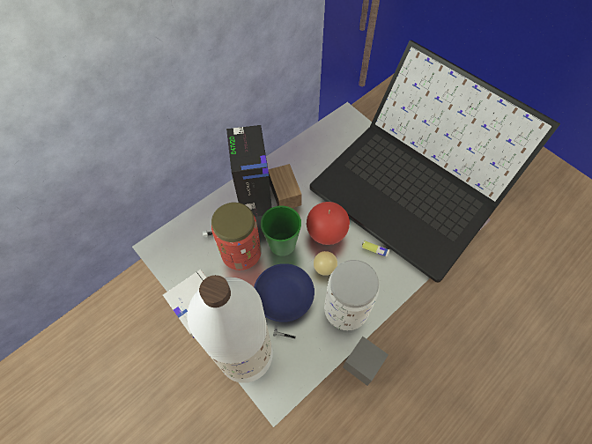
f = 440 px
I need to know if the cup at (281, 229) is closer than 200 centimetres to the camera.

yes

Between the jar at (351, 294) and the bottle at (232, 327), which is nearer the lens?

the bottle

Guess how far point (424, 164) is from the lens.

89.6 centimetres

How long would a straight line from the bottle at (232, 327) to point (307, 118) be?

117.5 centimetres

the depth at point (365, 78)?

193.9 centimetres

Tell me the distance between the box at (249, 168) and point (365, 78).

139.3 centimetres

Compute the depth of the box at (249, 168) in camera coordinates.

71.8 centimetres

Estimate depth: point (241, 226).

69.8 centimetres

